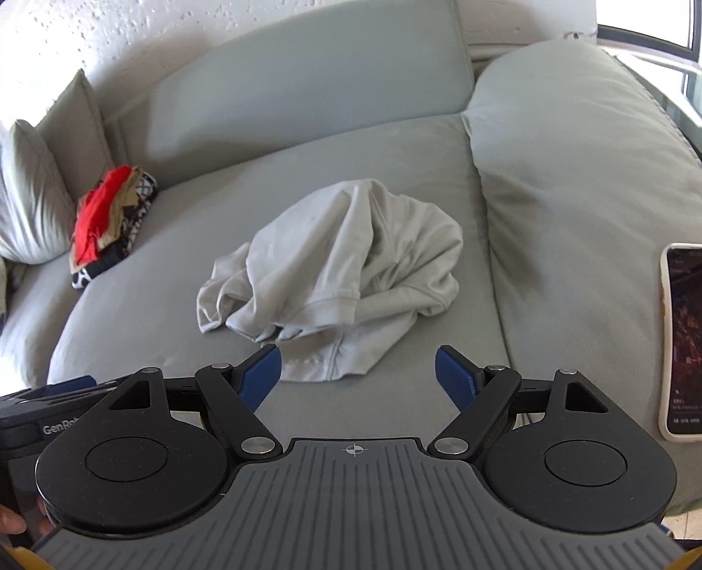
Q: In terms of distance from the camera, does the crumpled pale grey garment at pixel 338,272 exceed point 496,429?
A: Yes
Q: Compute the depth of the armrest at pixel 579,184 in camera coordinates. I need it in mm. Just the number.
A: 269
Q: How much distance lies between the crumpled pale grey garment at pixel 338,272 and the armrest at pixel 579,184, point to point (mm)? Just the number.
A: 259
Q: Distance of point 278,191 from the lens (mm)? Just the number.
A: 495
